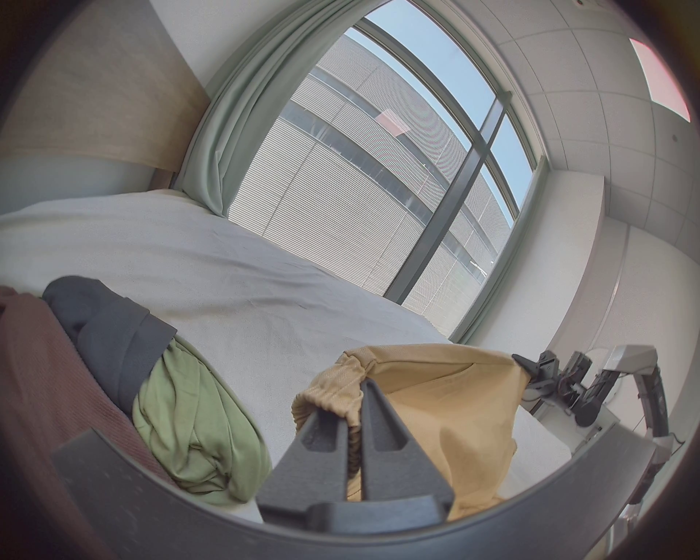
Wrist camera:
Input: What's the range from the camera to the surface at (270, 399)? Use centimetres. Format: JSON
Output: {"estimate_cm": 19}
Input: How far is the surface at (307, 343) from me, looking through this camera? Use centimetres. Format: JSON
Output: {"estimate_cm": 34}
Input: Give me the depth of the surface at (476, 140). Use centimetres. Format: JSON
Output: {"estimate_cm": 126}
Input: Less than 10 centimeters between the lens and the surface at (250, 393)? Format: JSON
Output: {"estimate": false}
